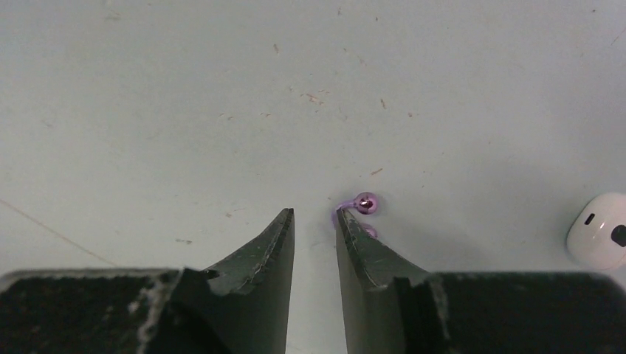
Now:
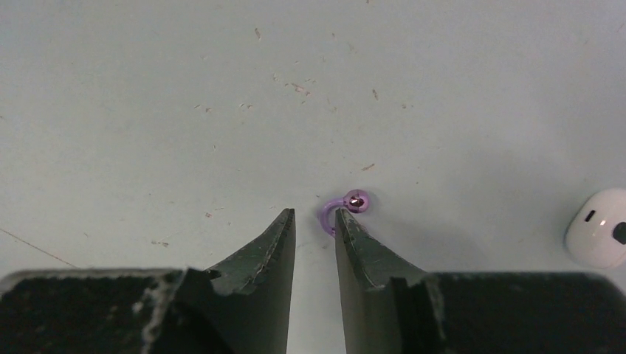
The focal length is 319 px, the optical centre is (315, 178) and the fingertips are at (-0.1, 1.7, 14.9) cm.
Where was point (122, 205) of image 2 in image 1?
[150, 205]
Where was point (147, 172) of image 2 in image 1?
[174, 175]
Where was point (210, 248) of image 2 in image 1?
[229, 246]
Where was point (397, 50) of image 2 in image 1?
[404, 63]
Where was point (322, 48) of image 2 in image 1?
[335, 62]
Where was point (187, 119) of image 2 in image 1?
[211, 126]
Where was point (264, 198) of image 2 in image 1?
[280, 200]
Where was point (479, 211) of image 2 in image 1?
[482, 214]
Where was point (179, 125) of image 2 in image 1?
[204, 131]
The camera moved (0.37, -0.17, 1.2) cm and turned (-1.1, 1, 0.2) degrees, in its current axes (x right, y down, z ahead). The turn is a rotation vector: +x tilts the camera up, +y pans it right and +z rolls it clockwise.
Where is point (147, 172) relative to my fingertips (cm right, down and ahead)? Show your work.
Same point in image 1: (174, 175)
Lens distortion: small
Without the rotation = (174, 175) rotated by (1.1, -1, -0.2) degrees = (167, 169)
Shift in x = 167 - 147 = 20 px
Pixels from centre = 167 - 315 = -148 px
Depth = (focal length * move right - pixels from centre * move ahead) / shift = (319 * 0.37 - (-148) * 1.2) / 20 = (118.03 - (-177.6)) / 20 = 295.63 / 20 = 14.8 cm
Right of the camera = (x - centre x) * depth / focal length = (147 - 315) * 14.8 / 319 = -7.8 cm
Down from the camera = (y - centre y) * depth / focal length = (172 - 178) * 14.8 / 319 = -0.3 cm
Offset = (right, down, depth) - fingertips = (-7.8, -0.3, 14.8) - (-0.1, 1.7, 14.9) = (-7.7, -2.0, -0.1) cm
Between the fingers? no
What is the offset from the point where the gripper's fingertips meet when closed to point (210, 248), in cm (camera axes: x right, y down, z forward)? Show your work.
Same point in image 1: (229, 246)
Lens distortion: small
Without the rotation = (229, 246) rotated by (1.1, -1, -0.2) degrees = (224, 240)
Shift in x = 224 - 210 = 14 px
Pixels from centre = 224 - 315 = -91 px
Depth = (focal length * move right - pixels from centre * move ahead) / shift = (319 * 0.37 - (-91) * 1.2) / 14 = (118.03 - (-109.2)) / 14 = 227.23 / 14 = 16.2 cm
Right of the camera = (x - centre x) * depth / focal length = (210 - 315) * 16.2 / 319 = -5.3 cm
Down from the camera = (y - centre y) * depth / focal length = (248 - 178) * 16.2 / 319 = 3.6 cm
Offset = (right, down, depth) - fingertips = (-5.3, 3.6, 16.2) - (-0.1, 1.7, 14.9) = (-5.2, 1.9, 1.3) cm
Between the fingers? no
